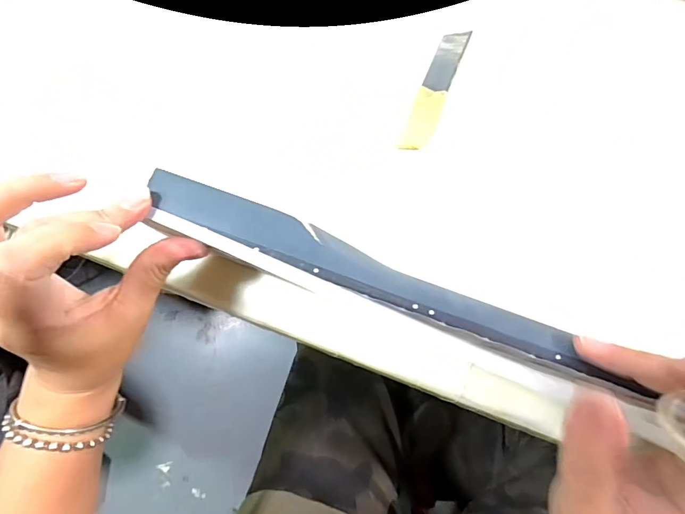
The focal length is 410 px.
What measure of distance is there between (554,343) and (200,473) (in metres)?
0.944

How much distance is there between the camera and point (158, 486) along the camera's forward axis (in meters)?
0.907

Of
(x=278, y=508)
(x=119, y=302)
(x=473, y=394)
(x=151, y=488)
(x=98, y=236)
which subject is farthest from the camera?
(x=151, y=488)

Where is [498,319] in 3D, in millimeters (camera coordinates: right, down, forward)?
(74, 30, 193)

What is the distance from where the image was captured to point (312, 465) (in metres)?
0.402

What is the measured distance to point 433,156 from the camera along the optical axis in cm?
52.5

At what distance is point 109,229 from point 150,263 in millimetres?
32

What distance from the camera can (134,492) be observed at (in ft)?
2.998

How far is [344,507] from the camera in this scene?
15.53 inches

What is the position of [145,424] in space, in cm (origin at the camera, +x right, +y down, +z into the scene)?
(-45.2, 38.5, 93.4)

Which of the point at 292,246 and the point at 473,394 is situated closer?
the point at 292,246

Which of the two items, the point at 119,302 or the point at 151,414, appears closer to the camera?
the point at 119,302

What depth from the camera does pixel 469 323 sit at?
0.616 feet

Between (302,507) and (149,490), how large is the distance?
716 mm

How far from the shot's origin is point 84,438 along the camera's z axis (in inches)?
9.05

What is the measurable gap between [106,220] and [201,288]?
3.08 inches

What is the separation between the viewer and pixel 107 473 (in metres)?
0.902

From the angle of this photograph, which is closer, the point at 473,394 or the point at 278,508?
the point at 473,394

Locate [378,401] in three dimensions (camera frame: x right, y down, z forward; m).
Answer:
(0.041, 0.162, 0.455)

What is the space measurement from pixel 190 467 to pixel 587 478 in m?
0.967

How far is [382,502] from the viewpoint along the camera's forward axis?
415 mm

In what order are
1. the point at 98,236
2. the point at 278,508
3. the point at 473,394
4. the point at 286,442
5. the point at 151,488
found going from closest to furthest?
the point at 98,236 → the point at 473,394 → the point at 278,508 → the point at 286,442 → the point at 151,488

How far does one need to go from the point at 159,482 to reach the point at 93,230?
95.2 centimetres
